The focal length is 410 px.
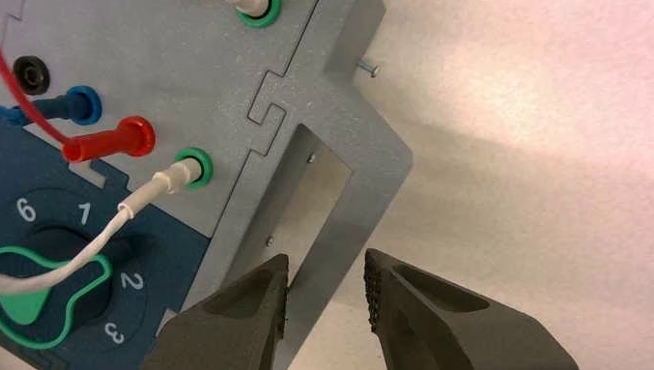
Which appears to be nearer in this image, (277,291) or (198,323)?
(198,323)

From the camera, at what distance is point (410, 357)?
0.110m

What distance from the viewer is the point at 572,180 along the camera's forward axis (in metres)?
0.188

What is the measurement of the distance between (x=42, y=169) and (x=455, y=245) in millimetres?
184

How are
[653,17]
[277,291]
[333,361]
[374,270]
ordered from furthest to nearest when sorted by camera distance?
[333,361], [653,17], [374,270], [277,291]

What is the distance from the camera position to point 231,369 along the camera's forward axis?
0.224 ft

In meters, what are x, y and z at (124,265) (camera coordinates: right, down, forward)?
(-0.076, 0.030, 0.149)

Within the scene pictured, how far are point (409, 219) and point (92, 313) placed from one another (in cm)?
14.6

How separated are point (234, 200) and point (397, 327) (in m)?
0.063

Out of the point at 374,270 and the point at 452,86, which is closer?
the point at 374,270

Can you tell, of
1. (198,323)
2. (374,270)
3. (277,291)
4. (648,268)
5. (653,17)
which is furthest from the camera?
(648,268)

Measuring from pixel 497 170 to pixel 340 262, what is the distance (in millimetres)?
105

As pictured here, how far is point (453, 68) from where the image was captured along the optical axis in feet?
0.615

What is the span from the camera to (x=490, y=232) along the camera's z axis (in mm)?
202

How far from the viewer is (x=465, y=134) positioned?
0.193 meters

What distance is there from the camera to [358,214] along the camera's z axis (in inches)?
4.87

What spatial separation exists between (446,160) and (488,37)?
0.185 feet

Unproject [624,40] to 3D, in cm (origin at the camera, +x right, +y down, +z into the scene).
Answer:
(11.9, -5.8, 17.1)

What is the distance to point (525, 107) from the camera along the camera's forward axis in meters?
0.185

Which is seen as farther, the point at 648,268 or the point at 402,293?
the point at 648,268

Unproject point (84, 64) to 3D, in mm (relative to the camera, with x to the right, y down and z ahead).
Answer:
(-81, -40, 133)

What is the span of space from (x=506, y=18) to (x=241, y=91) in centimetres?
12.3

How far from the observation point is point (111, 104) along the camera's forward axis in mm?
134
